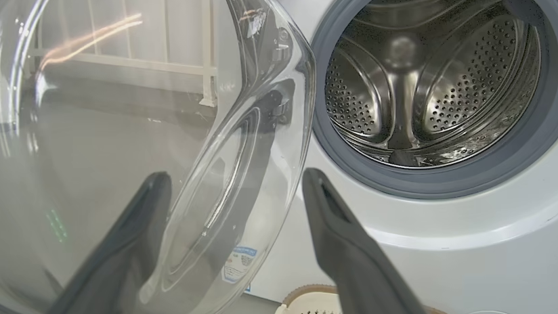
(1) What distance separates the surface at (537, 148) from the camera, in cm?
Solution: 43.6 cm
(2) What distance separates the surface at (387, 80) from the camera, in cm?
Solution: 73.0 cm
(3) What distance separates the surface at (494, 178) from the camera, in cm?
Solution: 46.4 cm
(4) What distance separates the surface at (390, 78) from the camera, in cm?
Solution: 72.6 cm
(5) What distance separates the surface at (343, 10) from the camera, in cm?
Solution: 39.5 cm
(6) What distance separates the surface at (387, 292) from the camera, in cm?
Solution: 7.0 cm
